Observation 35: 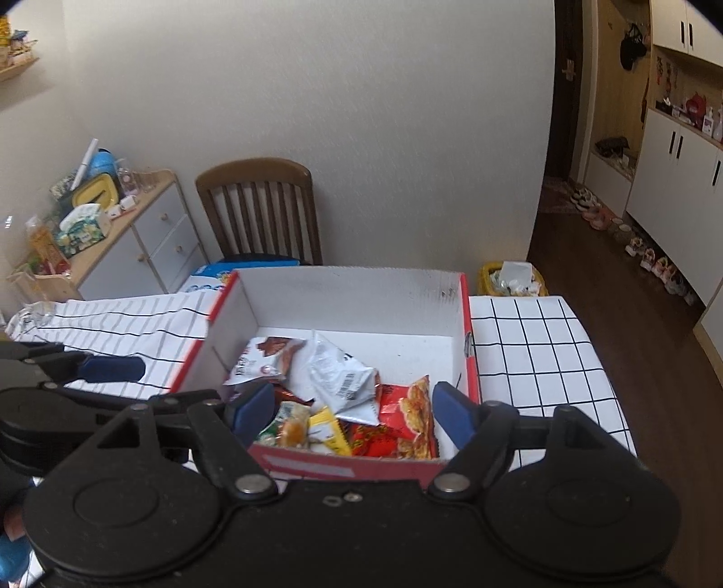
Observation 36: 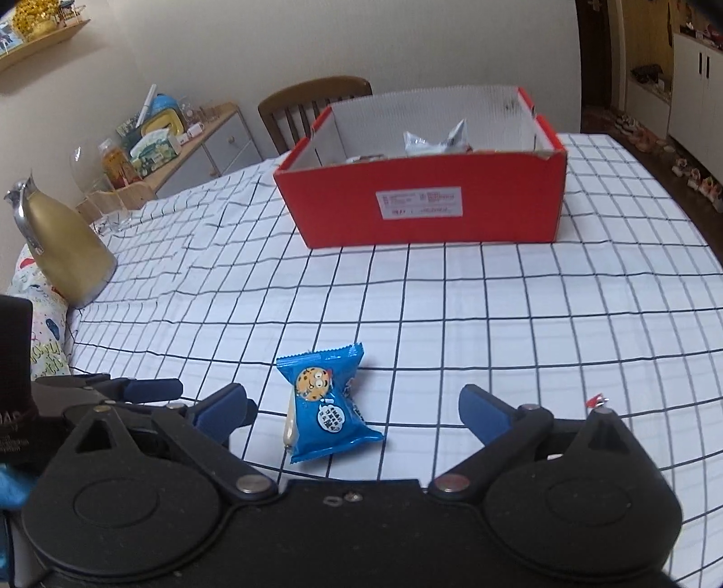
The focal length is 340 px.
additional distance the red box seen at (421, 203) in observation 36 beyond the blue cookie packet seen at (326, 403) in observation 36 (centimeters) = 8.1
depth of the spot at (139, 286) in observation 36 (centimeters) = 46.9
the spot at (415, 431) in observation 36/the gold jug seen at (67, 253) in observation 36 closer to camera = spot at (415, 431) in observation 36
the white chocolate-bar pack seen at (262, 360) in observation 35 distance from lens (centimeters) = 37.9
